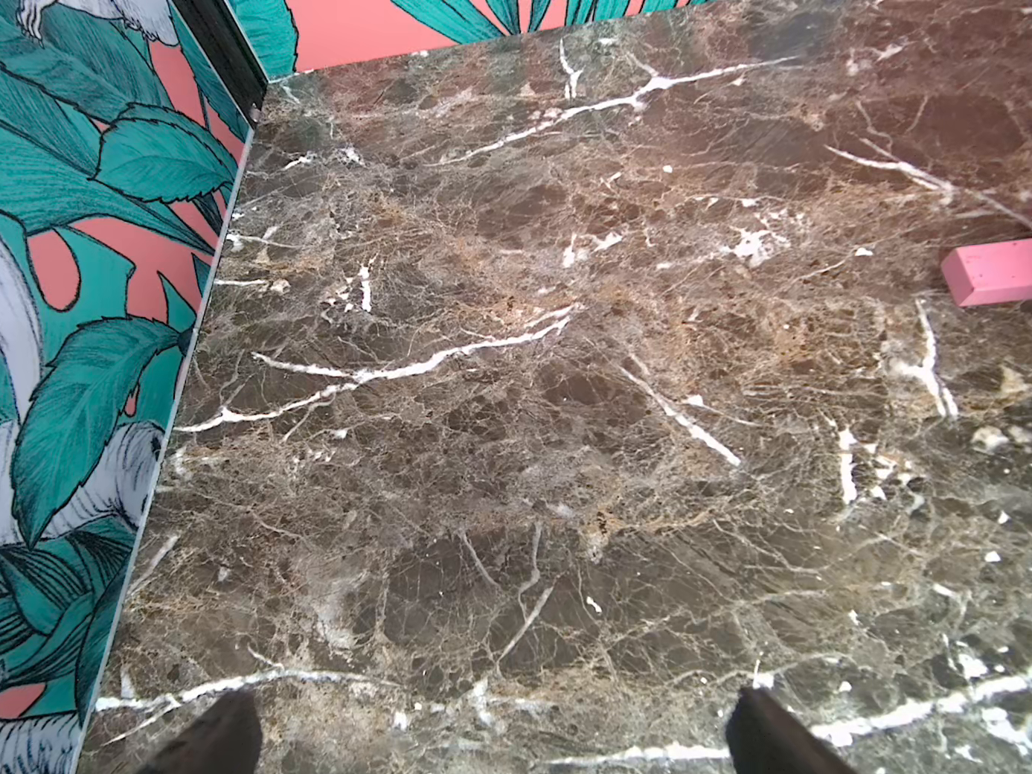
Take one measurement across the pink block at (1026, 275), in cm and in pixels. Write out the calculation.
Physical span ≈ 3.2 cm
Opposite edges: (1023, 240), (1029, 299)
Span in the image = √((1029 − 1023)² + (299 − 240)²) = 59 px
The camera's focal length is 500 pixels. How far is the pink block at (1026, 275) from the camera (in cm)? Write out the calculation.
Depth = focal length × physical span / span in the image = 500 × 3.2 / 59 = 27.1 cm
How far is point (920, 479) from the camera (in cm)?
25.8
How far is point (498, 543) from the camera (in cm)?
28.3
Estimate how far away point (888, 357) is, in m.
0.284
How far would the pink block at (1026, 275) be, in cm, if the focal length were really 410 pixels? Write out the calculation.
Depth = focal length × physical span / span in the image = 410 × 3.2 / 59 = 22.2 cm
